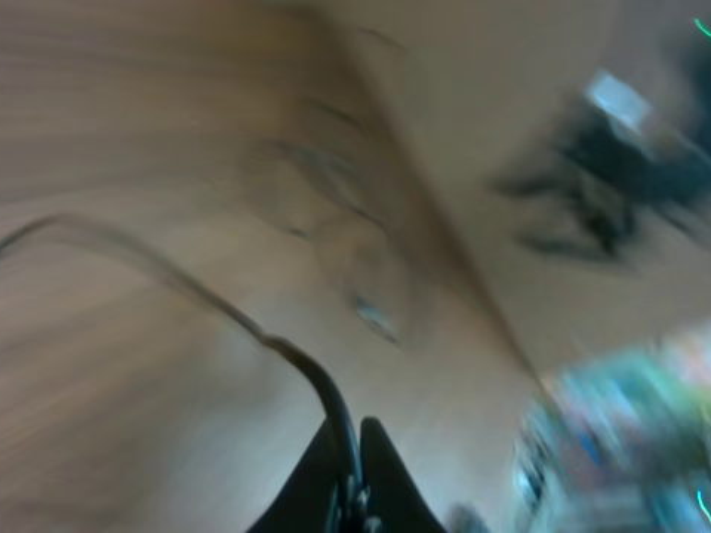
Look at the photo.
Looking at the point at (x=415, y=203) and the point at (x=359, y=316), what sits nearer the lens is the point at (x=359, y=316).
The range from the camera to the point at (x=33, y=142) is 376 millimetres.
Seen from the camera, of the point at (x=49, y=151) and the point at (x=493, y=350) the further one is the point at (x=493, y=350).
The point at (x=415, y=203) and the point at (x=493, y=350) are 279 millimetres apart.
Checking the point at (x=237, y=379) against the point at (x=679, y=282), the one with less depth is the point at (x=237, y=379).
